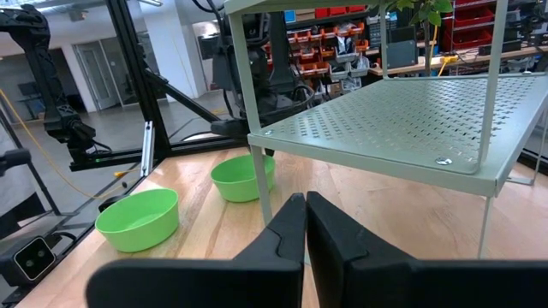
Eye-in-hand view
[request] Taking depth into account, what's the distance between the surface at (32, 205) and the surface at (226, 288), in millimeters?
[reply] I'd say 3359 millimeters.
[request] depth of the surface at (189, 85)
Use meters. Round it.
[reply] About 4.41 meters from the camera.
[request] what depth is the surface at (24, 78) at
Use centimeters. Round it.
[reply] It's 359 centimeters away.
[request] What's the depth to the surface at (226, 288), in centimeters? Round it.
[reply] I'd estimate 3 centimeters.
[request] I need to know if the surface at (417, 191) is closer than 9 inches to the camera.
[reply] no
